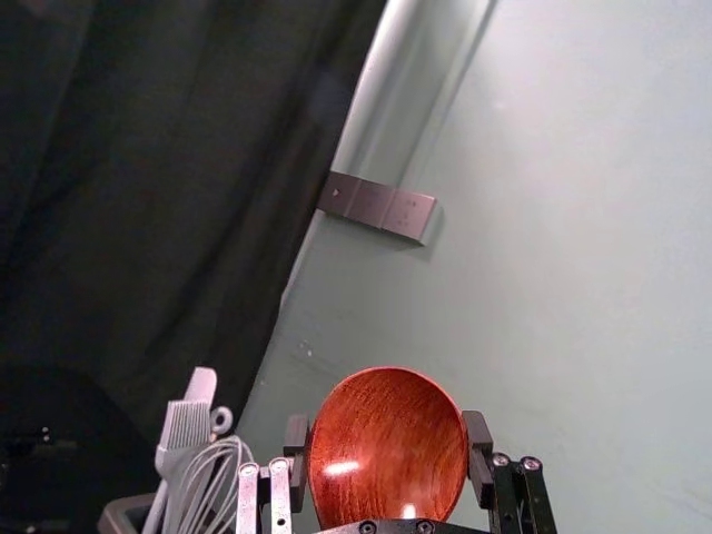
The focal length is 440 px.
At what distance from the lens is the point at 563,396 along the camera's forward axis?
663 millimetres

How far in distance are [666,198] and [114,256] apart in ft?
2.969

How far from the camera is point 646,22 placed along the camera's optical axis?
27.89 inches

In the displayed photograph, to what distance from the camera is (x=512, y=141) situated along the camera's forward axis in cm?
78.7

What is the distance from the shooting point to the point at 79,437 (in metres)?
0.628

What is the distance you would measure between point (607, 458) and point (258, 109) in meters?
0.836

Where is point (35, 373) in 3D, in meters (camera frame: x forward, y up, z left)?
(0.734, -0.178, 0.542)

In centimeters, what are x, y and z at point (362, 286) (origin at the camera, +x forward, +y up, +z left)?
(88.6, -3.7, -1.4)

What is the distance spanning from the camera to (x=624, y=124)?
27.40 inches

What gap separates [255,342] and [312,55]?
61.3 cm

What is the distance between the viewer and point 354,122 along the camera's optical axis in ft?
3.194

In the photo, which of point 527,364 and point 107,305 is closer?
point 527,364

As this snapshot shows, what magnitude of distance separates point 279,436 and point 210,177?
541 mm

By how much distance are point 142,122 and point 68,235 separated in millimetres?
224

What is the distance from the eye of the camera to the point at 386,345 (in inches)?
32.70

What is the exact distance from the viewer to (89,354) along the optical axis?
80.1 cm

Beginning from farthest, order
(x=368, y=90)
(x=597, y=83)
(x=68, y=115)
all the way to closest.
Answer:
(x=368, y=90)
(x=597, y=83)
(x=68, y=115)

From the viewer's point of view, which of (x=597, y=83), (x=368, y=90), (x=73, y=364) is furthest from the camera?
(x=368, y=90)

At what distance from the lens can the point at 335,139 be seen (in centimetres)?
96.3

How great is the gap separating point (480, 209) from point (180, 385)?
0.702m

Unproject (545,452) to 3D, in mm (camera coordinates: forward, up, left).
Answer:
(660, -280, -289)

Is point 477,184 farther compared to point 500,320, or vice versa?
point 477,184
